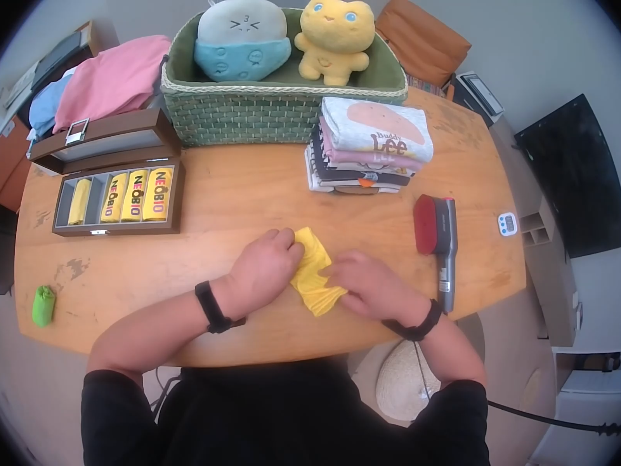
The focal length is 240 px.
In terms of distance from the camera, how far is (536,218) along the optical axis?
1.374 m

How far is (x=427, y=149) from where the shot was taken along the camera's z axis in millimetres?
337

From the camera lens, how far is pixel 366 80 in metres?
0.446

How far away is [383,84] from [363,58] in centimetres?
9.8

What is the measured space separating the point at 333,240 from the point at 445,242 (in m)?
0.231

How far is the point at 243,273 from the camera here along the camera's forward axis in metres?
0.303

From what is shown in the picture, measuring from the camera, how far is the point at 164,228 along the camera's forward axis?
12.64 inches

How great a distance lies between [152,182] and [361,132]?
13.33 inches

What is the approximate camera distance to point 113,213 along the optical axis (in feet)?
1.004

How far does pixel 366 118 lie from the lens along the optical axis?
1.003 feet

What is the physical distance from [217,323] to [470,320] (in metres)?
1.818

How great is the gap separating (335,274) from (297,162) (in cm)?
22.6

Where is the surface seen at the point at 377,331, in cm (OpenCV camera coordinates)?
(12.4, 18.3, 40.5)

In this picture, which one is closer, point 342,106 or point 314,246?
point 342,106

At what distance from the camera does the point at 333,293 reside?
35.0 centimetres

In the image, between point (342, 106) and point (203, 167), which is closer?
point (342, 106)

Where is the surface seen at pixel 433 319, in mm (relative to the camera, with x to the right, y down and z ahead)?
(195, 137, 324)

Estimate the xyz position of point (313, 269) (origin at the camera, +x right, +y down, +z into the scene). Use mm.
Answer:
(5, 60, 392)

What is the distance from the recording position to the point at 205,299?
0.906 feet

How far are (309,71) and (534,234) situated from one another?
223.7cm

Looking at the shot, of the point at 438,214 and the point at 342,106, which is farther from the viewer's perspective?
the point at 438,214
